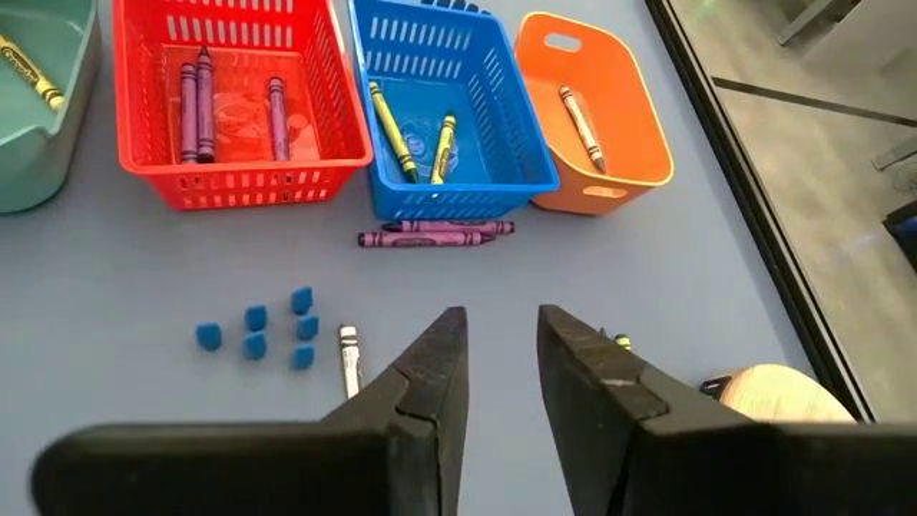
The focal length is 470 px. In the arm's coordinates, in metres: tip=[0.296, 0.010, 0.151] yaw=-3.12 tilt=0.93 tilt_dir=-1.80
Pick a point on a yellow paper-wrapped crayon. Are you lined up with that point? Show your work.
Yellow paper-wrapped crayon: pixel (447, 134)
Spot straight below the gripper: (383, 440)
Error right in the picture ≈ 0.026 m
Error up in the picture ≈ 0.206 m
Picture right, in the arm's axes = (cos(yaw), sin(yaw)) = (cos(-3.12), sin(-3.12)) = (-1.000, -0.022)
Picture up, in the arm's axes = (-sin(yaw), cos(yaw)) = (0.022, -1.000)
Move = error right × picture right + error up × picture up = 0.026 × (-1.000, -0.022) + 0.206 × (0.022, -1.000) = (-0.021, -0.207) m
New position = tip + move = (0.296, 0.010) + (-0.021, -0.207) = (0.275, -0.197) m
Distance to move = √((-0.021)² + (-0.207)²) = 0.208 m
Lined up (within 0.02 m)? 0.208 ≥ 0.02, so no
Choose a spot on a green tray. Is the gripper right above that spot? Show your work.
Green tray: pixel (49, 26)
Spot straight below the gripper: (383, 440)
Error right in the picture ≈ -0.218 m
Error up in the picture ≈ 0.212 m
Picture right, in the arm's axes = (cos(yaw), sin(yaw)) = (cos(-3.12), sin(-3.12)) = (-1.000, -0.022)
Picture up, in the arm's axes = (-sin(yaw), cos(yaw)) = (0.022, -1.000)
Move = error right × picture right + error up × picture up = -0.218 × (-1.000, -0.022) + 0.212 × (0.022, -1.000) = (0.223, -0.207) m
New position = tip + move = (0.296, 0.010) + (0.223, -0.207) = (0.519, -0.197) m
Distance to move = √(0.223² + (-0.207)²) = 0.304 m
Lined up (within 0.02 m)? 0.304 ≥ 0.02, so no
